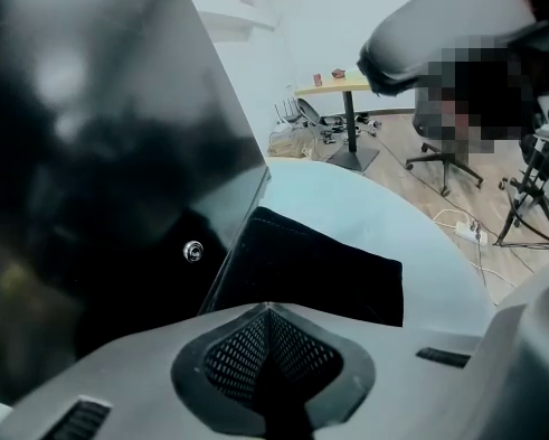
Measured from the camera, the closer of the spot at (x=300, y=160) and the spot at (x=405, y=101) is the spot at (x=300, y=160).
The depth offset of the spot at (x=291, y=153) relative to the spot at (x=153, y=208) is 147.1 centimetres.
Between the spot at (x=259, y=105) and the spot at (x=149, y=137), the distance is 164.9 centimetres.
Measured in 3D, the distance from the spot at (x=405, y=101) to the spot at (x=300, y=160) is 279.3 centimetres.
The spot at (x=126, y=223) lies at roughly 9.4 centimetres from the camera.
In this image, the depth of the spot at (x=259, y=105) is roughly 140.2 centimetres.
The distance between the lens and the spot at (x=149, y=137) is 10.3 centimetres.
